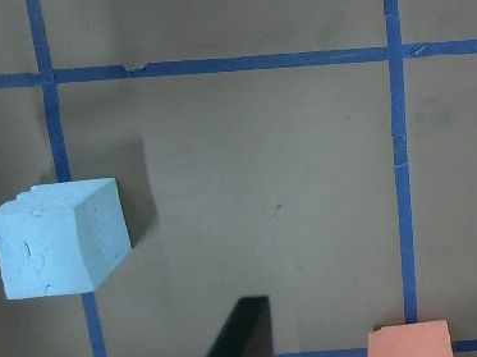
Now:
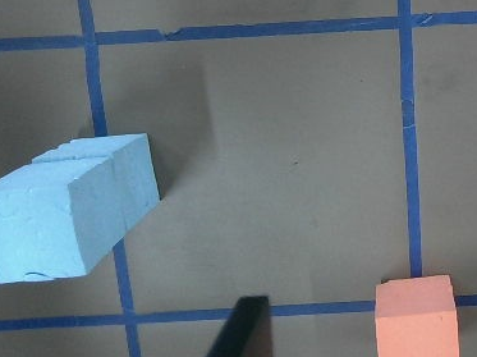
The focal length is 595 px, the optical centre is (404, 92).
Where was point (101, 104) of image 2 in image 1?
[63, 147]
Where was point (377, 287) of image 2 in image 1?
[370, 334]
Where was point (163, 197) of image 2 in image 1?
[134, 245]
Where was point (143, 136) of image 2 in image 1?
[112, 180]
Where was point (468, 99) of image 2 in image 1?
[465, 134]
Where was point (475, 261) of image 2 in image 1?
[474, 305]
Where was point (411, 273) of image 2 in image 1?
[405, 319]
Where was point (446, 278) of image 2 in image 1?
[444, 323]
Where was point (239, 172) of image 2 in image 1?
[217, 217]
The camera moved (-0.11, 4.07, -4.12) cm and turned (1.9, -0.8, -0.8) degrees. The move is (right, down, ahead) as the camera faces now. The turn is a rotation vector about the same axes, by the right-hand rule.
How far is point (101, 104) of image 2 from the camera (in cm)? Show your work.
Match in image 1: (63, 147)
Lens distortion: small
Without the rotation = (63, 147) rotated by (-1.9, 0.8, 0.8) degrees = (72, 162)
Parallax in y = 162 - 104 = 58 px
Pixels from centre = 162 - 92 = 70 px
Depth = (focal length * move down - pixels from centre * move ahead) / parallax = (595 * 4.07 - 70 * (-4.12)) / 58 = (2421.65 - (-288.4)) / 58 = 2710.05 / 58 = 46.7 cm
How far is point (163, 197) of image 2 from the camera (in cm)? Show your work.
Match in image 1: (134, 245)
Lens distortion: small
Without the rotation = (134, 245) rotated by (-1.9, 0.8, 0.8) degrees = (139, 261)
Parallax in y = 261 - 197 = 64 px
Pixels from centre = 261 - 92 = 169 px
Depth = (focal length * move down - pixels from centre * move ahead) / parallax = (595 * 4.07 - 169 * (-4.12)) / 64 = (2421.65 - (-696.28)) / 64 = 3117.93 / 64 = 48.7 cm
